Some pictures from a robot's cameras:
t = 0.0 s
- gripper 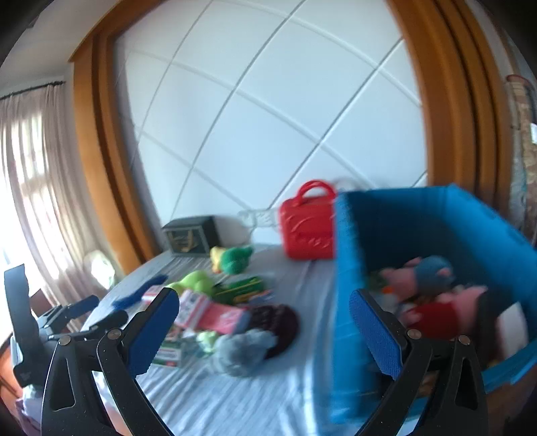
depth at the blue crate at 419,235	53.4 centimetres.
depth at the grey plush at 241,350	41.3 centimetres.
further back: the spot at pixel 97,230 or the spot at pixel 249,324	The spot at pixel 97,230.
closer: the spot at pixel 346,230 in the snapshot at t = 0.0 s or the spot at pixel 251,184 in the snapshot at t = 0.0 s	The spot at pixel 346,230 in the snapshot at t = 0.0 s.
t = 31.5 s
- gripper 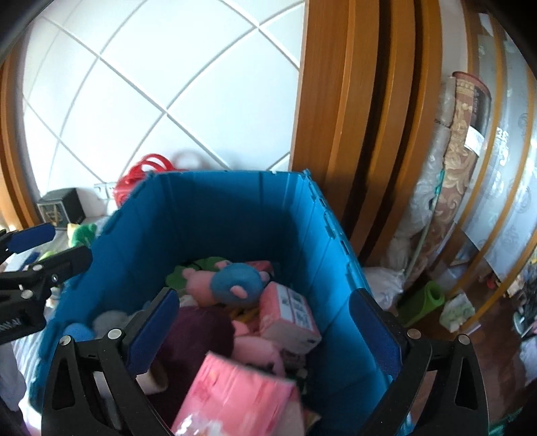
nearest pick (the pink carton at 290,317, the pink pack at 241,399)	The pink pack.
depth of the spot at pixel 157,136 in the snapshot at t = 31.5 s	61.2 centimetres.
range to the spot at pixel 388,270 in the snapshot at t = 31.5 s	80.5 centimetres.
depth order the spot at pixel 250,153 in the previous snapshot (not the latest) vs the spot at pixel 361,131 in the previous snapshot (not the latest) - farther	The spot at pixel 250,153 in the previous snapshot (not the latest).
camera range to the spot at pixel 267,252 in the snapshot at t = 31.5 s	63.0 centimetres.
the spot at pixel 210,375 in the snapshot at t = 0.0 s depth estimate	41.7 centimetres.
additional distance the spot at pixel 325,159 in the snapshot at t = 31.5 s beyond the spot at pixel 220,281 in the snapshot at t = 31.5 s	22.0 centimetres.
